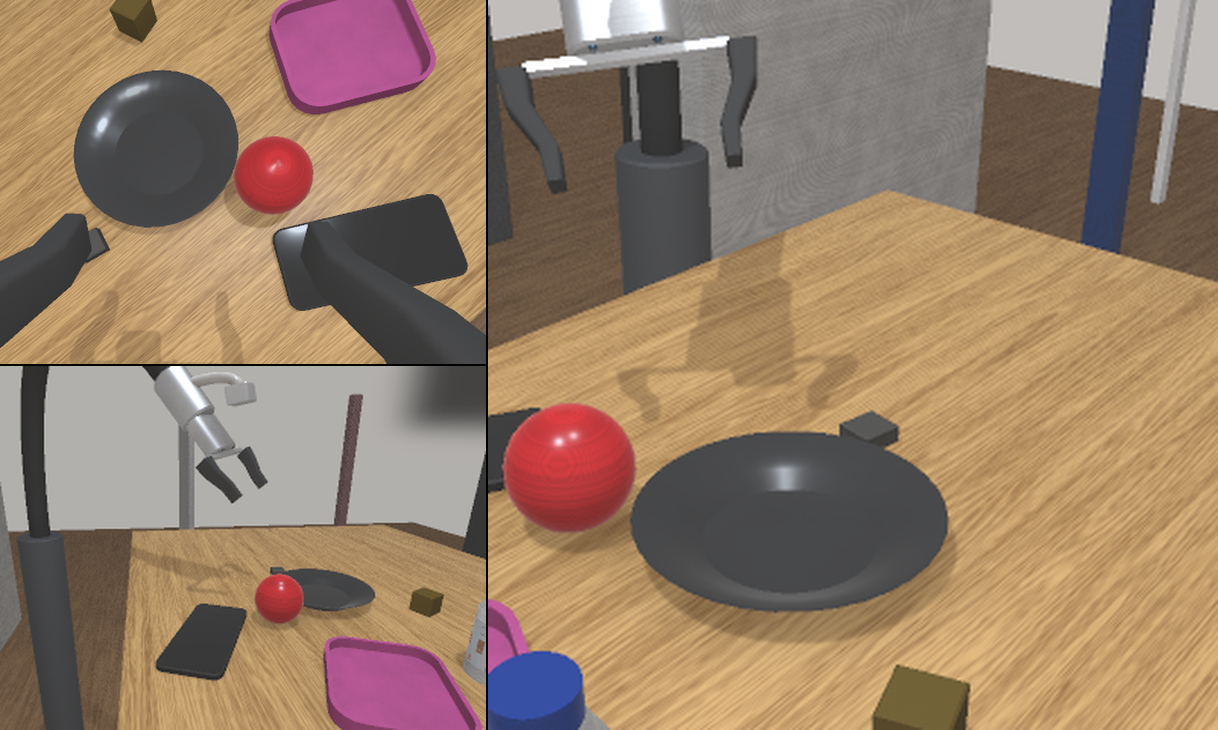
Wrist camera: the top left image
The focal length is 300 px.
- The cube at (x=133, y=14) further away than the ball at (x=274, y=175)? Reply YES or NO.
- YES
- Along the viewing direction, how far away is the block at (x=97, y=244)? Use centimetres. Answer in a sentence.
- The block at (x=97, y=244) is at a depth of 25.7 cm.
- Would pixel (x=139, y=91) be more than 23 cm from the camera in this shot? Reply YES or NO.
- YES
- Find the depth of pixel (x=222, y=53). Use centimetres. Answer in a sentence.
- The depth of pixel (x=222, y=53) is 33.8 cm.
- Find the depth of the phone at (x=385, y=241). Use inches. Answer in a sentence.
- The phone at (x=385, y=241) has a depth from the camera of 10.8 in.
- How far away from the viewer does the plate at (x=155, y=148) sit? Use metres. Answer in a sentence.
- In camera coordinates, the plate at (x=155, y=148) has a depth of 0.298 m.
